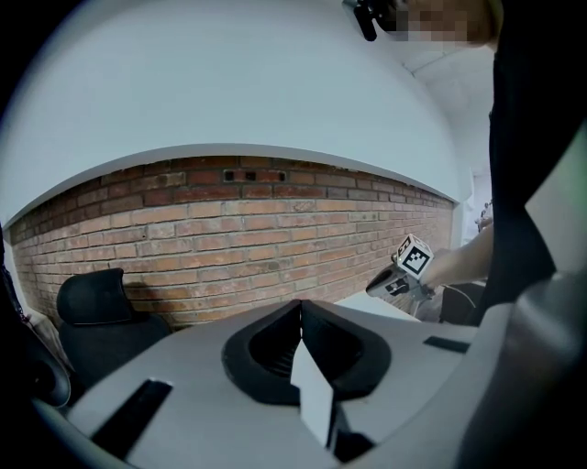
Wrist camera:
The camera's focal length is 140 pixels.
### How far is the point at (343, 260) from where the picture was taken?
About 685 millimeters.

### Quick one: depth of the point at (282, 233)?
About 547 millimeters.

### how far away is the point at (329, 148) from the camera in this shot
About 417 millimeters.

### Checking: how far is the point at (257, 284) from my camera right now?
About 533 millimeters.

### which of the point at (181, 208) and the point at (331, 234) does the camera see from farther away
The point at (331, 234).

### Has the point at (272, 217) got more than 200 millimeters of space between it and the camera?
Yes.

